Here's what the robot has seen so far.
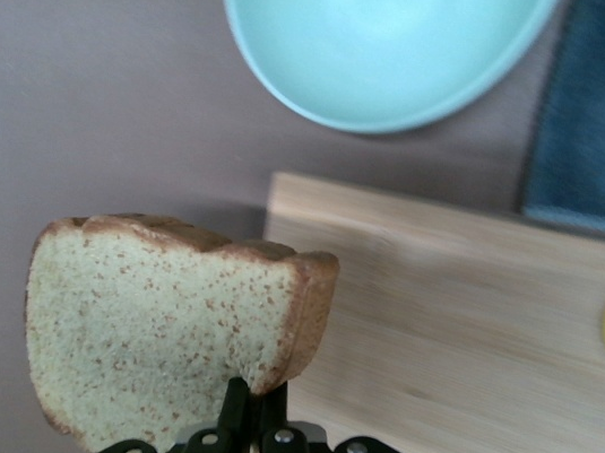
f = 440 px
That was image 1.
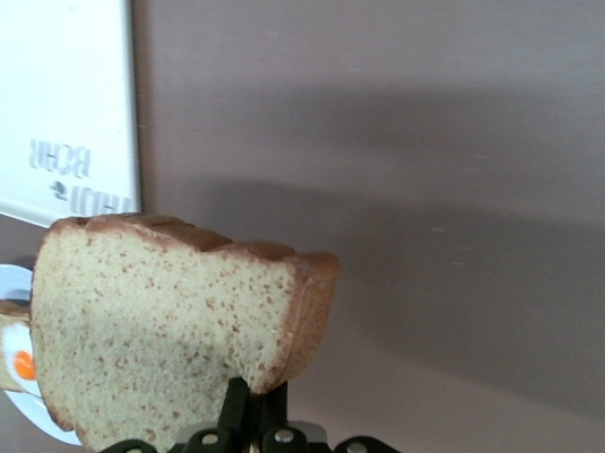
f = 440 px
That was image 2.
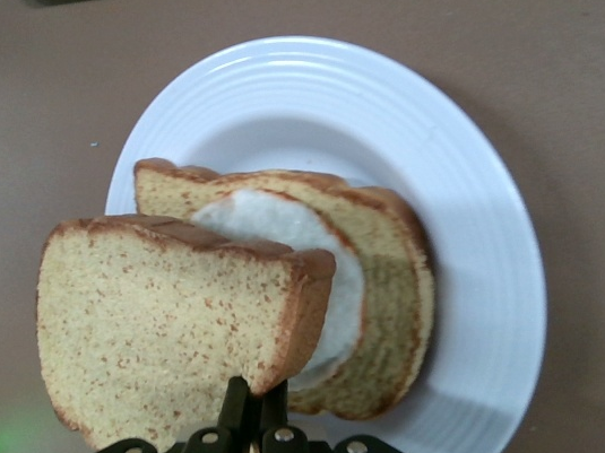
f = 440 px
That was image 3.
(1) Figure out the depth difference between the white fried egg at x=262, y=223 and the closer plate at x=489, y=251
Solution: 2.4 centimeters.
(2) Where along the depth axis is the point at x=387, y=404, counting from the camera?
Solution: 16.9 centimeters.
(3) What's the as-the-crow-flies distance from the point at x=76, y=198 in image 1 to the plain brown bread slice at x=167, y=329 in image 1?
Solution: 22.9 centimeters.
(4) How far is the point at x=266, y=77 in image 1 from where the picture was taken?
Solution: 20.0 centimeters.
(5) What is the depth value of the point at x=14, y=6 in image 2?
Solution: 37.3 centimeters.
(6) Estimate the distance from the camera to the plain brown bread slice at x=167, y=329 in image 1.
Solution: 15.4 centimeters.
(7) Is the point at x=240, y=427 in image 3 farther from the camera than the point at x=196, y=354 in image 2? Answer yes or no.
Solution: No.
